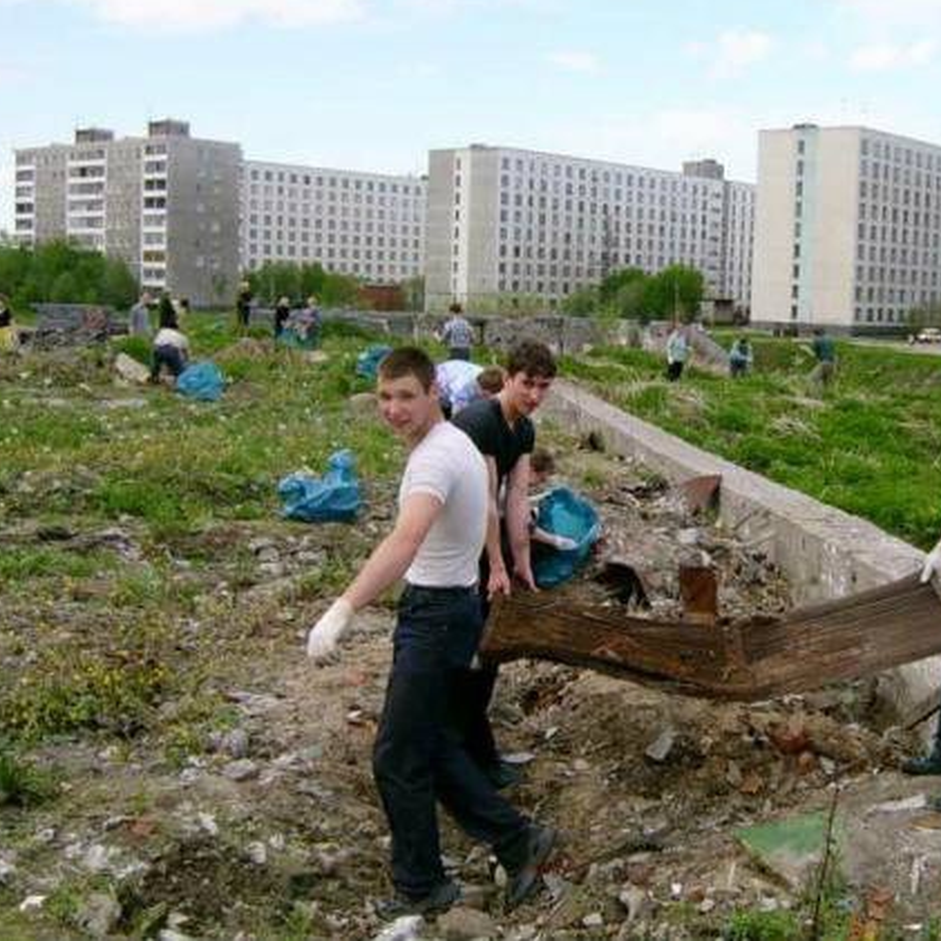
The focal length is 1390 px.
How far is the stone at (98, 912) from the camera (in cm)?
366.2
